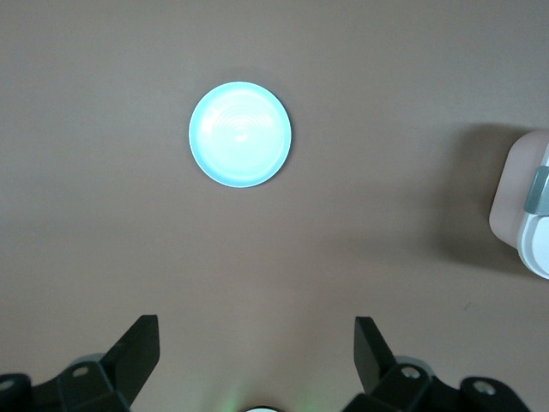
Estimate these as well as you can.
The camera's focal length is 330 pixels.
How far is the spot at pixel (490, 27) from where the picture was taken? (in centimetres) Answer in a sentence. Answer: The z-distance from the camera to the spot at pixel (490, 27) is 54.3 centimetres.
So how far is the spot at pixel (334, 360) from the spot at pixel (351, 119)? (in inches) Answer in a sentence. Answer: The straight-line distance between the spot at pixel (334, 360) and the spot at pixel (351, 119) is 18.8 inches.
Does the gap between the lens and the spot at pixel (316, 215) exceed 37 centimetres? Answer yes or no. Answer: Yes
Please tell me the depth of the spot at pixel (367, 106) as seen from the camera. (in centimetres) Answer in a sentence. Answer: The distance from the camera to the spot at pixel (367, 106) is 58.2 centimetres.
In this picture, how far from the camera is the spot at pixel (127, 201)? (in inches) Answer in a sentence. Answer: The range from the camera to the spot at pixel (127, 201) is 25.7 inches.
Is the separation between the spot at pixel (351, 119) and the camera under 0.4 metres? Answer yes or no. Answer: No
